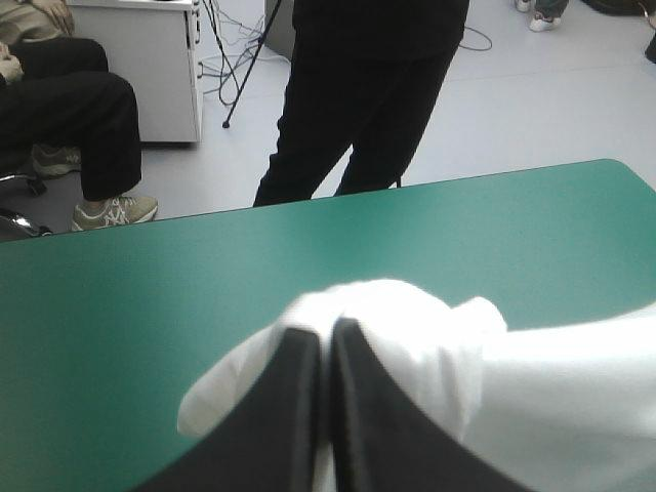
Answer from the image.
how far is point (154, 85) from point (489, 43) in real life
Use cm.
The distance is about 216.7cm.
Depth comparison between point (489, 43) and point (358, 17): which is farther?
That would be point (489, 43).
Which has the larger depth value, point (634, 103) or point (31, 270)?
Point (634, 103), I'd say.
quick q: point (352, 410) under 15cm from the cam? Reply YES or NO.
YES
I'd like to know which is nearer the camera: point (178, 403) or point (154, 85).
Point (178, 403) is closest.
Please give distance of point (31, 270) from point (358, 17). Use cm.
The distance is about 71.0cm.
